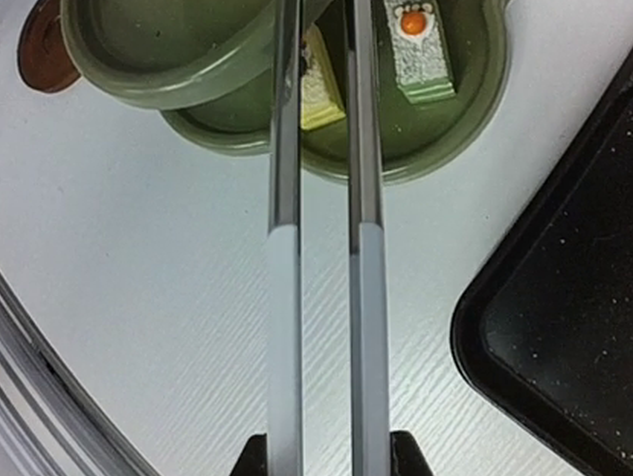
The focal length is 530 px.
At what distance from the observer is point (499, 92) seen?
0.886ft

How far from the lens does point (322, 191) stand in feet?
1.039

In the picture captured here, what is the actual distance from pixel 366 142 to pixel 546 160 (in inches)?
8.80

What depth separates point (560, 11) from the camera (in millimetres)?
267

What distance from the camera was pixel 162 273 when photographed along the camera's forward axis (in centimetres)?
35.7

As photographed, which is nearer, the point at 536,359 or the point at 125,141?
the point at 536,359

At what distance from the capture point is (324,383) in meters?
0.312

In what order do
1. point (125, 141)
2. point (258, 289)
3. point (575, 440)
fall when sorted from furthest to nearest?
1. point (125, 141)
2. point (258, 289)
3. point (575, 440)

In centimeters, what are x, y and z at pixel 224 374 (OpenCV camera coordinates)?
(-6.1, 9.1, 33.7)

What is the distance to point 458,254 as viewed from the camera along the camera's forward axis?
287 millimetres

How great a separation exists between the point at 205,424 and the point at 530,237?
24.2cm

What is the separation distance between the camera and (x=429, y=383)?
290 millimetres

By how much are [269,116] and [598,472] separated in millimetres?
284

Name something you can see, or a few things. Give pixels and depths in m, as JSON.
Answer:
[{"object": "black tray", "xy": [621, 328], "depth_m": 0.252}, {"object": "white-green slice", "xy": [417, 37], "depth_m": 0.257}]

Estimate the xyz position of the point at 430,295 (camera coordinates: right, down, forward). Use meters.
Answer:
(0.065, 0.033, 0.292)

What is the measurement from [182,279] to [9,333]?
204 mm

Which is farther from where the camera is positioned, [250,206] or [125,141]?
[125,141]

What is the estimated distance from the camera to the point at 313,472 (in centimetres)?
31.2
